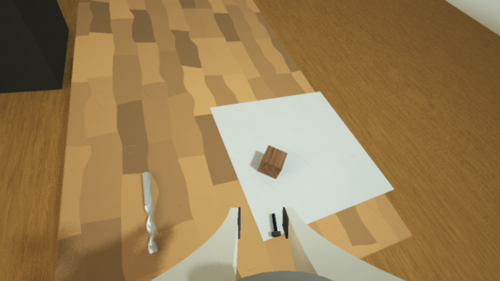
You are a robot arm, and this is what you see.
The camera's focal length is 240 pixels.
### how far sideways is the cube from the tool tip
Right by 3.4 cm.

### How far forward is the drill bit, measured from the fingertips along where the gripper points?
17.2 cm.

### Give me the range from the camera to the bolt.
36.2 cm.

